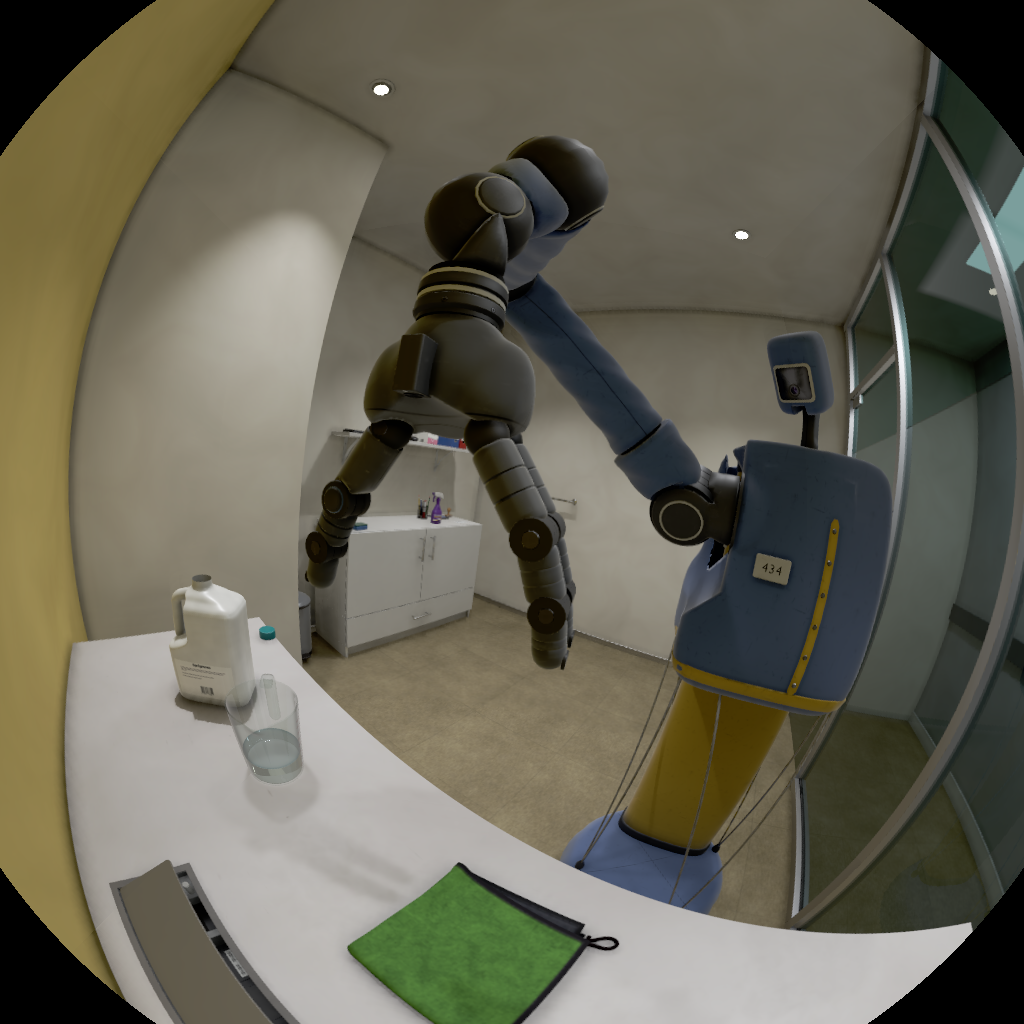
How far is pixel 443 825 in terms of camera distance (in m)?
0.418

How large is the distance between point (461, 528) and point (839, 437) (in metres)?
2.797

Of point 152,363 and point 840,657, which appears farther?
point 152,363

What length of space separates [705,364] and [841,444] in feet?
3.740

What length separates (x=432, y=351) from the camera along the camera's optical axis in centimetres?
18.5

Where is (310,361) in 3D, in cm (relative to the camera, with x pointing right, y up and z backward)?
(-73.9, 55.2, -116.6)

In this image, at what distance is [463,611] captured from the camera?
2938 millimetres

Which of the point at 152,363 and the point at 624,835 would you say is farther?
the point at 624,835

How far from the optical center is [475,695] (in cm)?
194.0

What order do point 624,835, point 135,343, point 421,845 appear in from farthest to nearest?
point 624,835 > point 135,343 > point 421,845

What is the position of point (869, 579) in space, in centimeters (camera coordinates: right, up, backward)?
(62.5, -11.8, -43.8)

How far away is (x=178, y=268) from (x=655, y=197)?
6.462ft

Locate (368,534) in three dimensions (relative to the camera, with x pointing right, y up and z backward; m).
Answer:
(-0.826, -0.130, -2.056)

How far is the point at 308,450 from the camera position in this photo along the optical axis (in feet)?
6.725

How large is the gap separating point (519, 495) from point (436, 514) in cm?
250.2

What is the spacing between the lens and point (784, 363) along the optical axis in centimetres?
50.4

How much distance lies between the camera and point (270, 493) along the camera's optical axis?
1.148 metres

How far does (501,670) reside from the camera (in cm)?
226.3

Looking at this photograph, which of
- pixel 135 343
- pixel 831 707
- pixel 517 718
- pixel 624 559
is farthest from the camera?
pixel 624 559

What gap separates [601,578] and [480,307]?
280.9 centimetres

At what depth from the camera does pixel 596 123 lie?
86.9cm

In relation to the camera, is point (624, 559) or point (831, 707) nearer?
point (831, 707)

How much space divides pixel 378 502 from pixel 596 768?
217.5 centimetres
